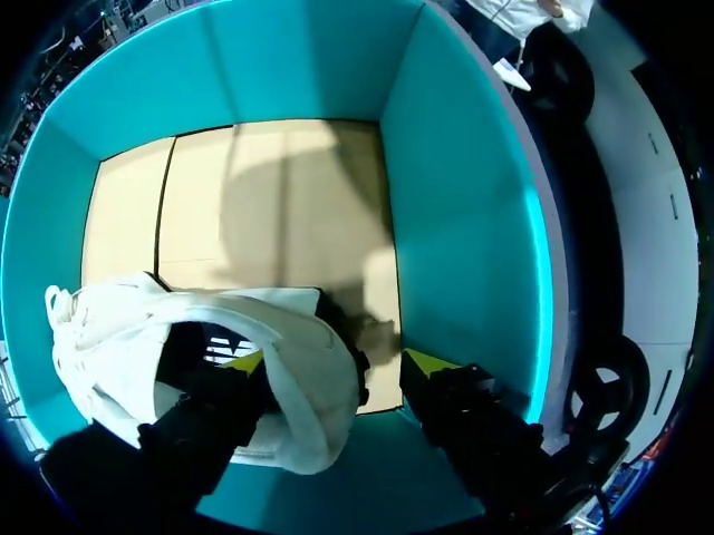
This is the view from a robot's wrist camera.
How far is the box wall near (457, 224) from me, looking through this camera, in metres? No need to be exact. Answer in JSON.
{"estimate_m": 0.10}
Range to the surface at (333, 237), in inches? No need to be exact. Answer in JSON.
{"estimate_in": 7}
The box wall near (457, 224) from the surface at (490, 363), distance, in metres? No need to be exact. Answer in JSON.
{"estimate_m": 0.07}
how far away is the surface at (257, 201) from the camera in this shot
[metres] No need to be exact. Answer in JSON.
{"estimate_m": 0.18}
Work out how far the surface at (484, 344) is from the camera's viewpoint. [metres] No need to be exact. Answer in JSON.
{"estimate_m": 0.09}
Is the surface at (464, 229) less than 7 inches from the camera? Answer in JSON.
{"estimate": true}
